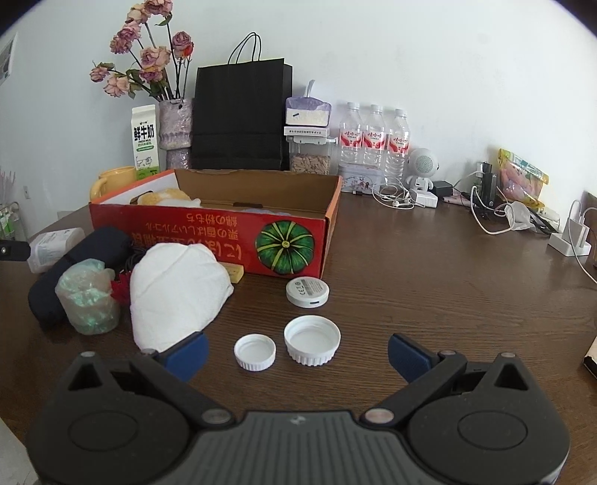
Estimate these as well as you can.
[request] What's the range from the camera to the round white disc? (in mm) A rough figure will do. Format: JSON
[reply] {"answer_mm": 258}
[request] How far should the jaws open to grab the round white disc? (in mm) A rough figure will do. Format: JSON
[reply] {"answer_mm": 41}
